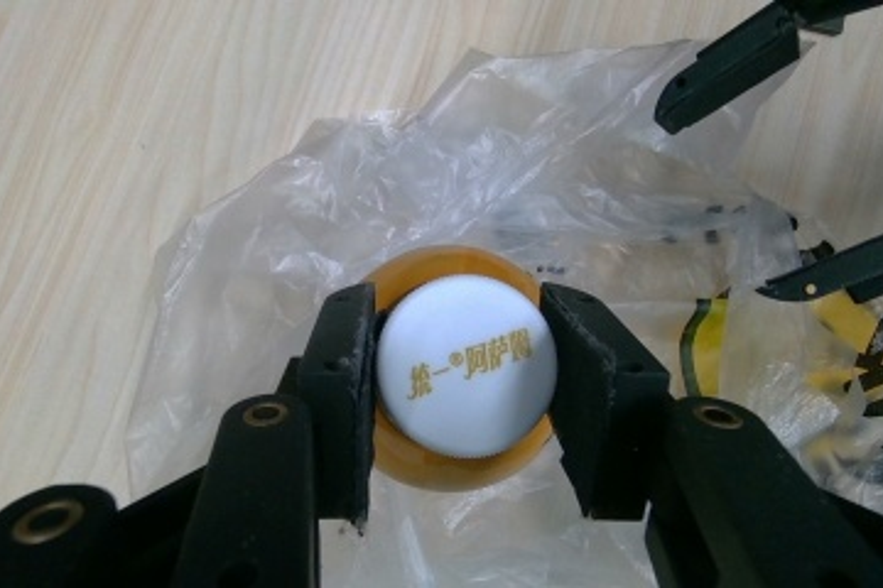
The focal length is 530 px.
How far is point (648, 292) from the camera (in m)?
0.241
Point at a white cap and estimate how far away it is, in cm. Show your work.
Location: (467, 349)
Edges: (467, 275), (467, 456)
Size in the image = 456 - 275 = 181 px
Physical size ~ 3.1 cm
Distance from the camera = focal length * physical size / size in the image = 530 * 3.1 / 181 = 9.1 cm
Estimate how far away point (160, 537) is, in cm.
6.3
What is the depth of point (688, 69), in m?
0.159
